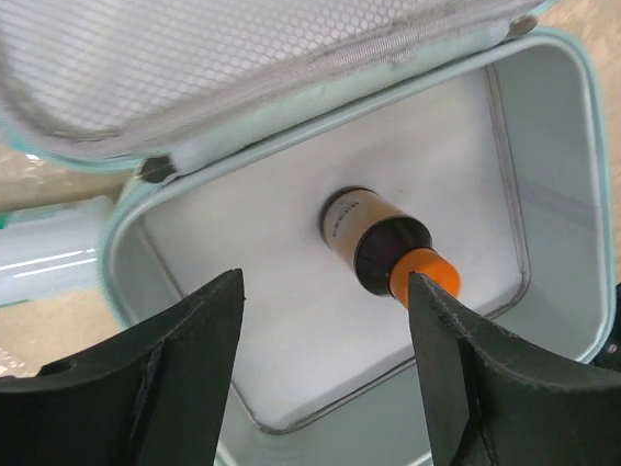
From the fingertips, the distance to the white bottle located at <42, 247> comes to 14 cm.
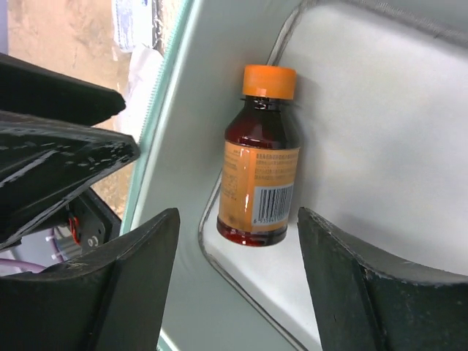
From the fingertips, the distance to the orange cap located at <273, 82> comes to 7 cm.
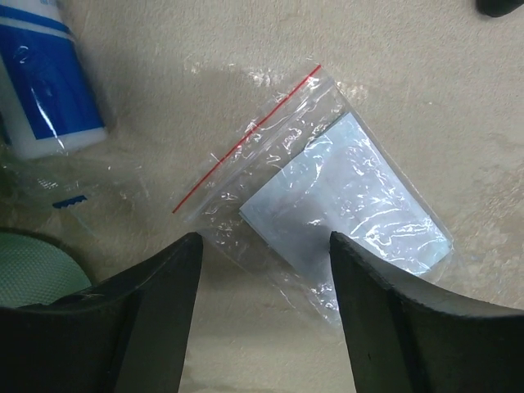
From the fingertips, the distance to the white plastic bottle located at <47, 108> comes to 10 cm.
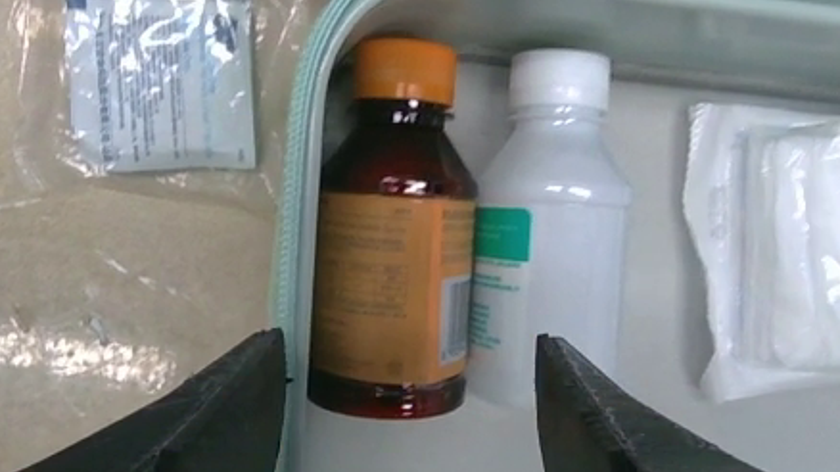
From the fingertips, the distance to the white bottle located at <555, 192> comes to 7 cm.
